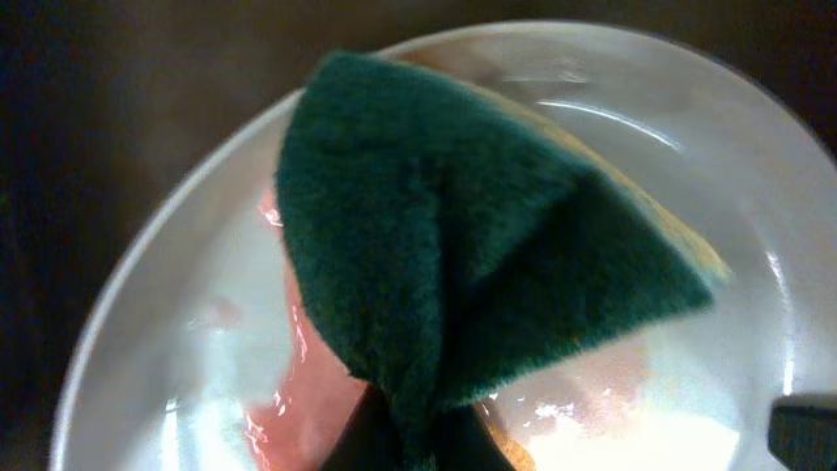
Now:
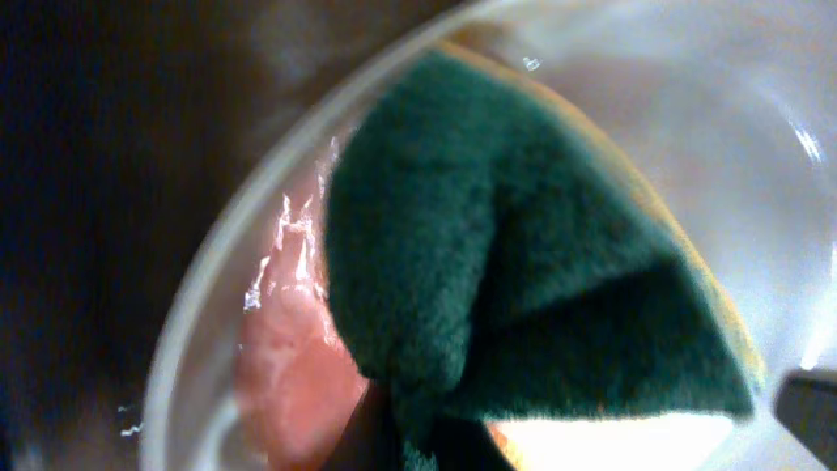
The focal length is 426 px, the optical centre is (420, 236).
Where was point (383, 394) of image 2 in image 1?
on the gripper
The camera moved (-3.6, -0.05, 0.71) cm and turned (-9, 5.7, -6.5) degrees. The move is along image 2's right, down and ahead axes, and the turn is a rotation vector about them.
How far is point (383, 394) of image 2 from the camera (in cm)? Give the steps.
Match in image 1: it moves with the camera, so can't triangulate
Depth ≈ 7.8 cm
